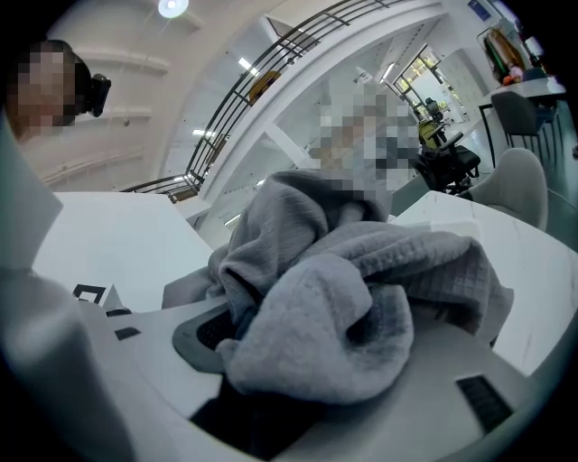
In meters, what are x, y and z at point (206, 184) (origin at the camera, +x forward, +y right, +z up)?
(3.022, -2.041, 1.107)

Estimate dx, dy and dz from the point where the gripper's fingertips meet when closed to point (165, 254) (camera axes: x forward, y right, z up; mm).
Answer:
(738, -947, -150)

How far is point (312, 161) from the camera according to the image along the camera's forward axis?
225.7 centimetres

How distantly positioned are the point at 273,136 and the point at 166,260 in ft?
8.12

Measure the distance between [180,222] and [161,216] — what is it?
19.2 cm

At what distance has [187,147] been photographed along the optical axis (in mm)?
4856

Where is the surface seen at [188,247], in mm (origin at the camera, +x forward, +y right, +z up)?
(1053, -890, -167)

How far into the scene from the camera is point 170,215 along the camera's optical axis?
1081 millimetres

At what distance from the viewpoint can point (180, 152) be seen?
187.26 inches

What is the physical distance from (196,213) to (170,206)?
2153 mm

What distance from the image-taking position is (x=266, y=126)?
2163 mm

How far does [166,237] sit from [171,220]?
213 mm

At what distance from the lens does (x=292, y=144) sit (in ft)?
7.26

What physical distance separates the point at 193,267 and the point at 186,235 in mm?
329

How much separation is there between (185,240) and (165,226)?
0.723 feet

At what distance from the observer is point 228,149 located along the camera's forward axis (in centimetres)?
247.8

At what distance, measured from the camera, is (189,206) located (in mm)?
2950

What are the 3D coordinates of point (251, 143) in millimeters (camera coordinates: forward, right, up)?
(2378, -723, 1688)

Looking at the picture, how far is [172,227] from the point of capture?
40.41 inches
